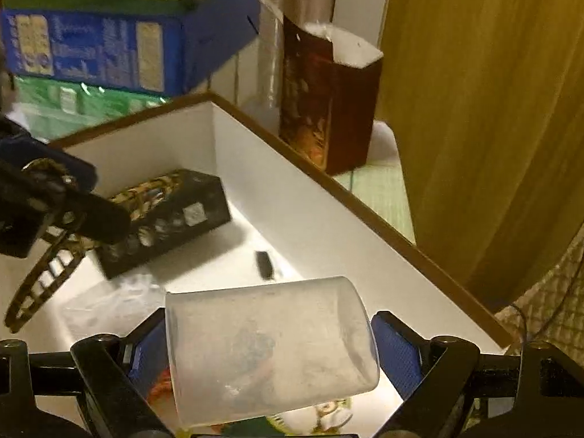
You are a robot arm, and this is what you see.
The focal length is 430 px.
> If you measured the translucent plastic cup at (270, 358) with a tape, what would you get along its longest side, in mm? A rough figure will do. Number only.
66
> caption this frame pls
A gripper holds a translucent plastic cup over a white open box with a few items inside.
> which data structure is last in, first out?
A stack
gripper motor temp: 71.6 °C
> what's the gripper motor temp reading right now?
The gripper motor is at 71.6 °C.
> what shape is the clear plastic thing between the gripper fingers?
It's roughly cylindrical, like a cup lying on its side.
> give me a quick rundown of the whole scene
A black gripper with blue pads has a translucent plastic container sideways over a white bin with a brown rim. Inside the bin are a dark box, some crumpled clear plastic and a small black object. Behind it are blue and green packages, a reddish-brown carton and a wood-look panel.
